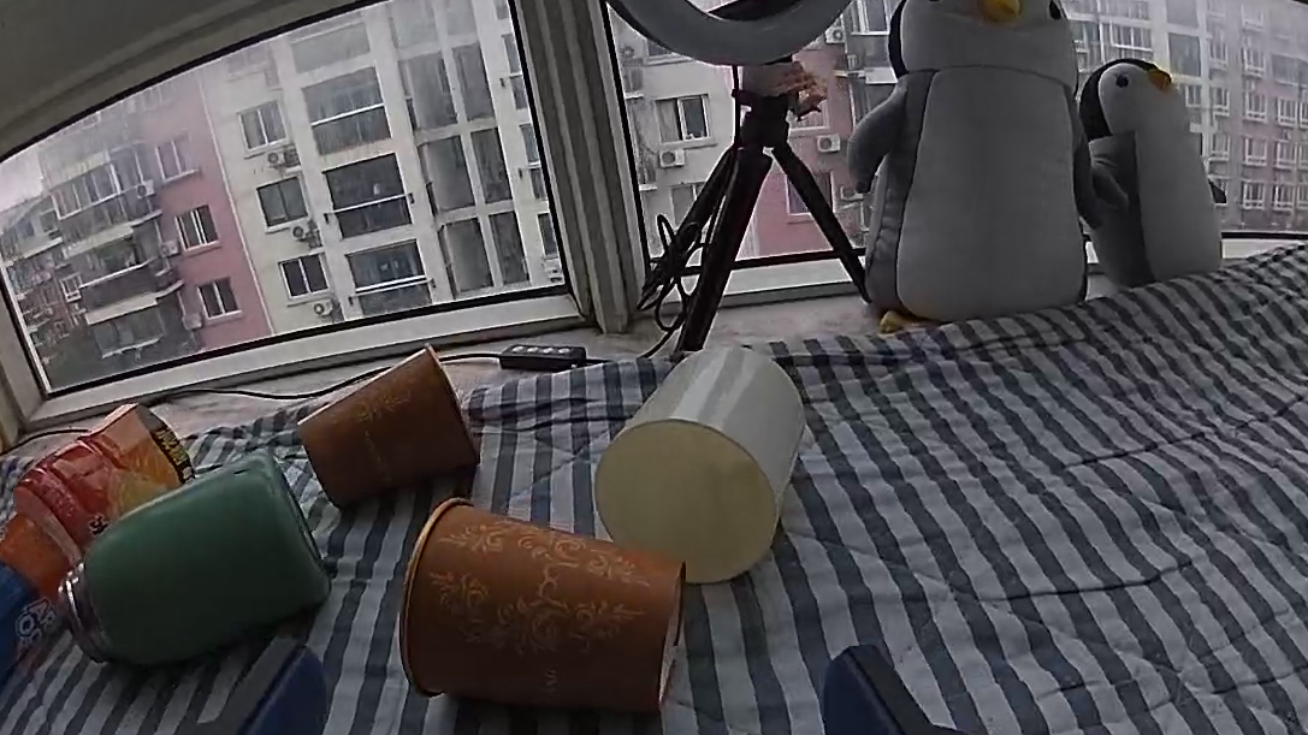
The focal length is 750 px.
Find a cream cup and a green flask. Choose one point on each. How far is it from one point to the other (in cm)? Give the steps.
Cream cup: pixel (700, 466), depth ≈ 27.0 cm
Green flask: pixel (201, 580), depth ≈ 29.0 cm
Gap in the image plane ≈ 21.3 cm
Depth gap = 29.0 - 27.0 = 2.0 cm
Straight-line distance = √(gap in the image plane² + depth gap²) = √(21.3² + 2.0²) = 21.4 cm
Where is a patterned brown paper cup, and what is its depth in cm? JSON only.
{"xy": [544, 622], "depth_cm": 22.5}
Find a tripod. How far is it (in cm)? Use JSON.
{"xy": [741, 188], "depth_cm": 45.9}
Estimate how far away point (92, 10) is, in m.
0.457
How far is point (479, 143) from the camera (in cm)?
58.6
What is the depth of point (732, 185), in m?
0.464
